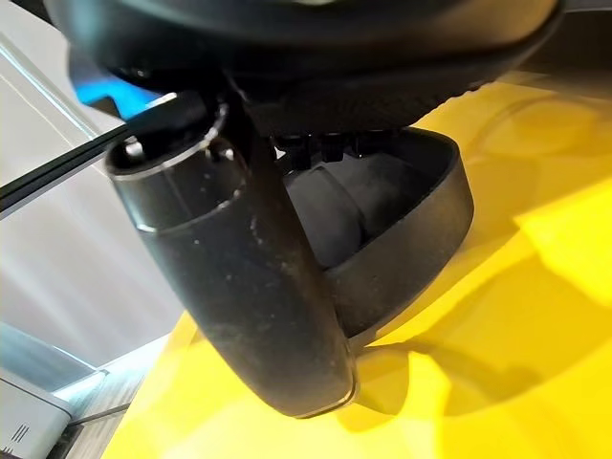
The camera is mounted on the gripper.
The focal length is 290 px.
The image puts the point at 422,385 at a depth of 104 mm.
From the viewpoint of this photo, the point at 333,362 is 79 mm away.
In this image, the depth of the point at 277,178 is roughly 63 mm.
